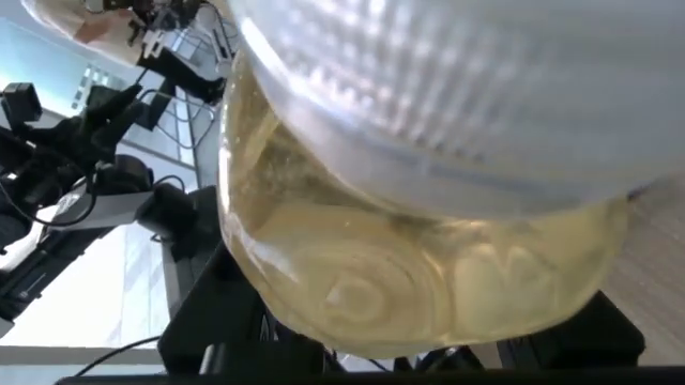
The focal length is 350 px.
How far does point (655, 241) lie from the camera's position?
278 millimetres

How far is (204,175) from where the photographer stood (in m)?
2.814

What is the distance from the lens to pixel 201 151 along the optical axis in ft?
9.969

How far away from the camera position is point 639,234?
0.286m

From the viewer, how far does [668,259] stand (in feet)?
0.884

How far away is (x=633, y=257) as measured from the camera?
0.285m

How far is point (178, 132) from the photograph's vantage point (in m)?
3.341
